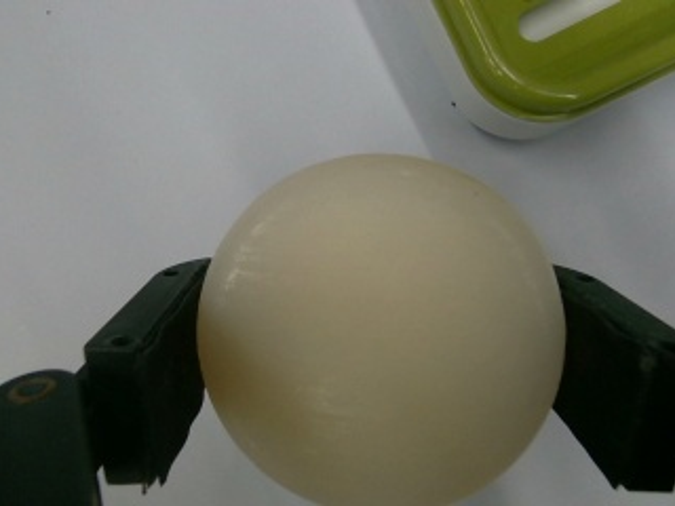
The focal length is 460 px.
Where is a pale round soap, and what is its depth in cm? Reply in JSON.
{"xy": [382, 315], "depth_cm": 7.4}
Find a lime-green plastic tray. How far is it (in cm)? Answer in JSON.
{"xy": [547, 79], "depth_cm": 10.9}
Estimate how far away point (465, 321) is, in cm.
7.4
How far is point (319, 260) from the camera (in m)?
0.075
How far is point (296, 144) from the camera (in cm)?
14.8
